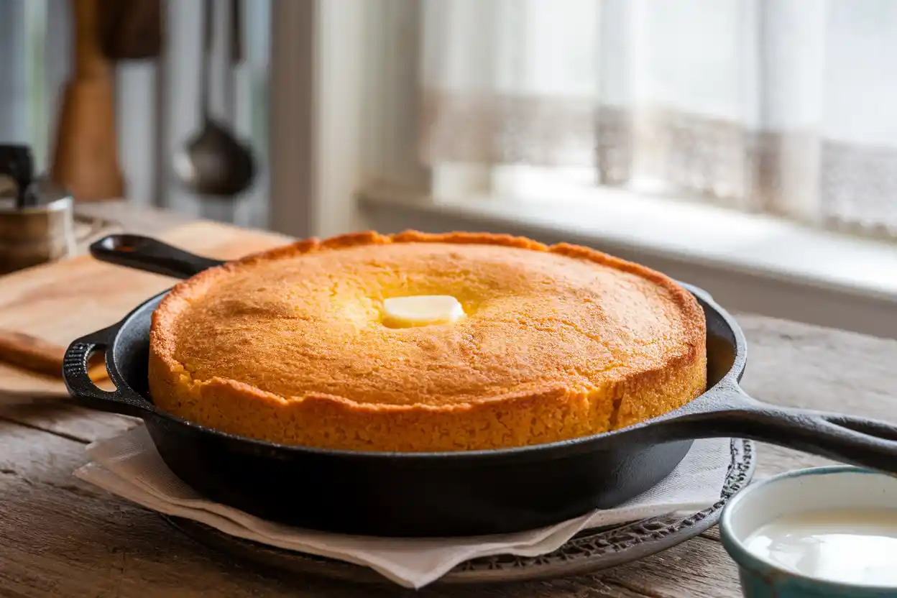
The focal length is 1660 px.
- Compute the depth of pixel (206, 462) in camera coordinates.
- It's about 674 mm away.
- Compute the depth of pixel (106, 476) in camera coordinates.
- It's about 715 mm away.
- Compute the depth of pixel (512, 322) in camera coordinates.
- It's about 732 mm away.
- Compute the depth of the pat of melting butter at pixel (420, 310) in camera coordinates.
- It's about 750 mm away.
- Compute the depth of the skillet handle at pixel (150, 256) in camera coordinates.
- It's about 867 mm away.
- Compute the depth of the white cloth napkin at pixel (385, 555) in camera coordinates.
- It's about 647 mm away.
